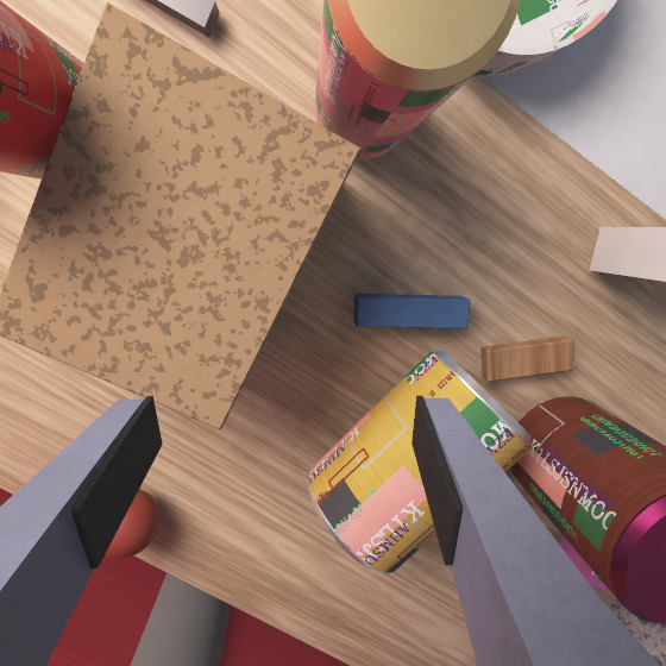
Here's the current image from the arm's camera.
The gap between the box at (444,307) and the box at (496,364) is 0.022 m.
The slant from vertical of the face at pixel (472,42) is 90°.
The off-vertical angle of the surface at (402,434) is 40°.
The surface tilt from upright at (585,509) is 0°.
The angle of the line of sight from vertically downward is 14°.
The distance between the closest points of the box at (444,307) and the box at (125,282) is 0.039 m.
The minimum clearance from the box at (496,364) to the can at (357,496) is 0.006 m.
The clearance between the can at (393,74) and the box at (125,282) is 0.011 m.
